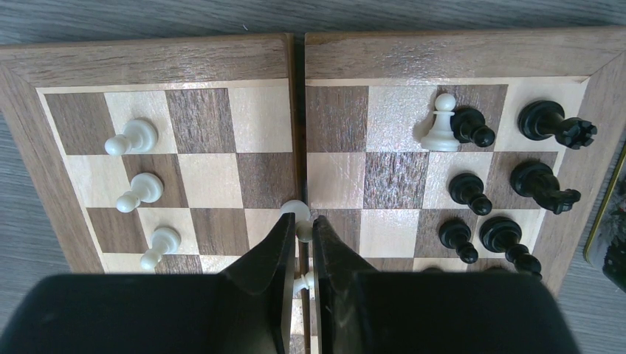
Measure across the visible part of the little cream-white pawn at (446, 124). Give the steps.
True size ≈ 2.3 cm
Endpoints: (437, 150), (455, 99)
Apparent size = √((455 − 437)² + (150 − 99)²) = 54 px
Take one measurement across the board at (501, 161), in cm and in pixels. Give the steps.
True size ≈ 14.1 cm
Endpoints: (307, 165), (609, 160)
Apparent size = √((609 − 307)² + (165 − 160)²) = 302 px
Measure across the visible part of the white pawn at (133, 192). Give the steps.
True size ≈ 2.2 cm
Endpoints: (116, 200), (161, 181)
Apparent size = √((161 − 116)² + (200 − 181)²) = 49 px
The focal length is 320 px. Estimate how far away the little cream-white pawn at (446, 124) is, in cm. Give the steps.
Distance from the camera = focal length × true size ÷ apparent size = 320 × 2.3 ÷ 54 = 13.6 cm
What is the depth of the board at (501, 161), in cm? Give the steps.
Distance from the camera = focal length × true size ÷ apparent size = 320 × 14.1 ÷ 302 = 14.9 cm
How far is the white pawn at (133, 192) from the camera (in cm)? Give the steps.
Distance from the camera = focal length × true size ÷ apparent size = 320 × 2.2 ÷ 49 = 14.4 cm
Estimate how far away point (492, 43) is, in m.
0.130
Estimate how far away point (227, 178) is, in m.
0.161
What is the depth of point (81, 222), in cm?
17.9
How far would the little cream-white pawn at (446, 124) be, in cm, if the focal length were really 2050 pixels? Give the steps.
Distance from the camera = focal length × true size ÷ apparent size = 2050 × 2.3 ÷ 54 = 87.3 cm
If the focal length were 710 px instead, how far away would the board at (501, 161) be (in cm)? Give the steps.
Distance from the camera = focal length × true size ÷ apparent size = 710 × 14.1 ÷ 302 = 33.1 cm
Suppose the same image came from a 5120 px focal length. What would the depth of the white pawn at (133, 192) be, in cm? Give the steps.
Distance from the camera = focal length × true size ÷ apparent size = 5120 × 2.2 ÷ 49 = 229.9 cm
